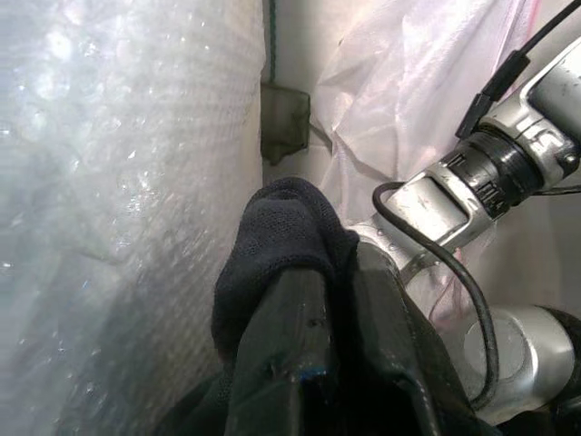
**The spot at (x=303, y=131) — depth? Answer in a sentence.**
The estimated depth of the spot at (x=303, y=131) from the camera is 0.489 m.

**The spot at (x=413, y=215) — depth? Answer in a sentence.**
The estimated depth of the spot at (x=413, y=215) from the camera is 0.217 m.

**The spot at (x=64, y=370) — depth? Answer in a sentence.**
The estimated depth of the spot at (x=64, y=370) from the camera is 0.110 m.

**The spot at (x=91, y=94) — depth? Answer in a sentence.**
The estimated depth of the spot at (x=91, y=94) from the camera is 0.103 m.

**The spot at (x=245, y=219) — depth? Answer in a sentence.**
The estimated depth of the spot at (x=245, y=219) from the camera is 0.094 m.

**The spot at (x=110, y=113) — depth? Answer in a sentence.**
The estimated depth of the spot at (x=110, y=113) from the camera is 0.110 m.

